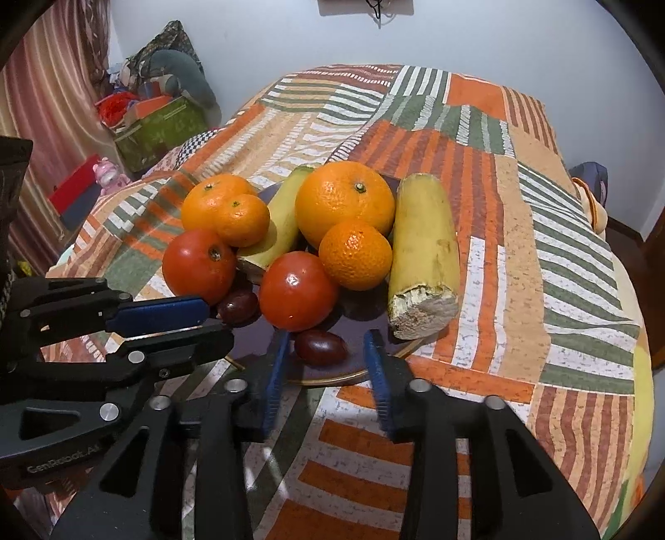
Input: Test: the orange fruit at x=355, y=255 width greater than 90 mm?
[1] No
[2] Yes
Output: 1
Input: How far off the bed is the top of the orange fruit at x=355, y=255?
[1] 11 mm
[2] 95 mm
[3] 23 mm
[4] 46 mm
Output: 4
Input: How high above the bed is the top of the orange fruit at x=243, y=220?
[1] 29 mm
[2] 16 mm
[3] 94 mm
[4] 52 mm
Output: 4
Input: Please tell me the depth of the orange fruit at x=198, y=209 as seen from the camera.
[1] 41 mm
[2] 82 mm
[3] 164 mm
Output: 3
